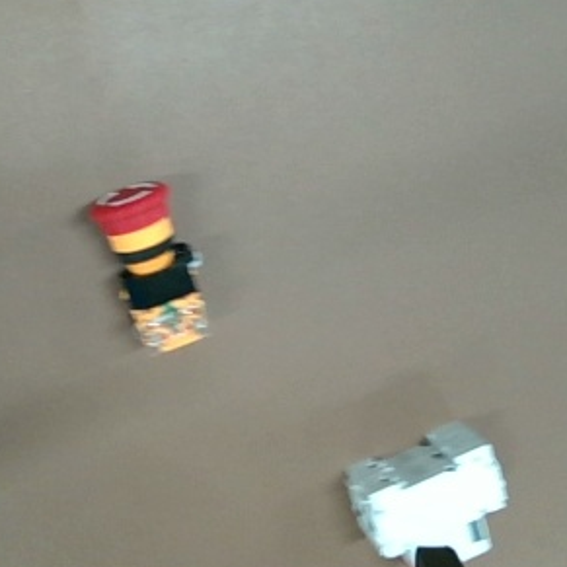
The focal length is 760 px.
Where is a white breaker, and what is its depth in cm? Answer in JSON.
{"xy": [423, 497], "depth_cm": 41.2}
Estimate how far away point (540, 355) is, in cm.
45.2
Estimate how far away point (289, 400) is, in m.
0.419
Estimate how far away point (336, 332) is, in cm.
41.6
